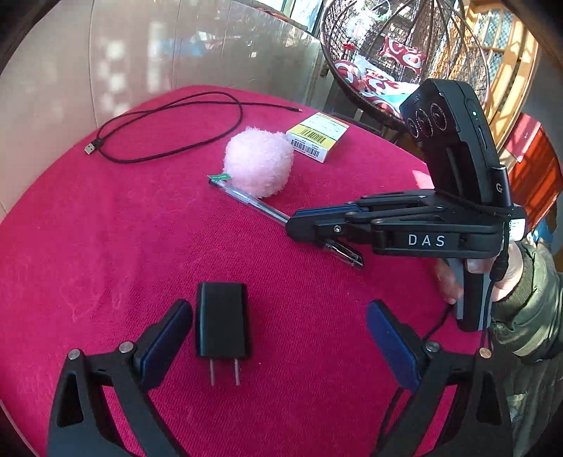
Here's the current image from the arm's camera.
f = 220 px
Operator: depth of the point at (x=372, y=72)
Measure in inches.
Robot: 41.0in
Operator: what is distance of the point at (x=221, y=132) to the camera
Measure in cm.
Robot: 25.1cm
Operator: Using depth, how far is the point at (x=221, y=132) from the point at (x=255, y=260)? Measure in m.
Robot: 0.190m
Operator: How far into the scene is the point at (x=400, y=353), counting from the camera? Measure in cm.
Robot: 6.9cm
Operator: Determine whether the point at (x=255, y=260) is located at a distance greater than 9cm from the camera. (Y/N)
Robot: Y
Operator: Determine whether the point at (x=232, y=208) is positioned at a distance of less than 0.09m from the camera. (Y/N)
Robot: N
